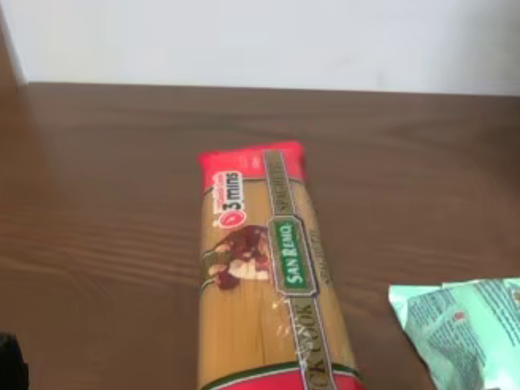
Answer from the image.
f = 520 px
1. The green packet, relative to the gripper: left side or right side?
Right.
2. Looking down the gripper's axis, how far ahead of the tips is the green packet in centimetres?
13.3 centimetres.
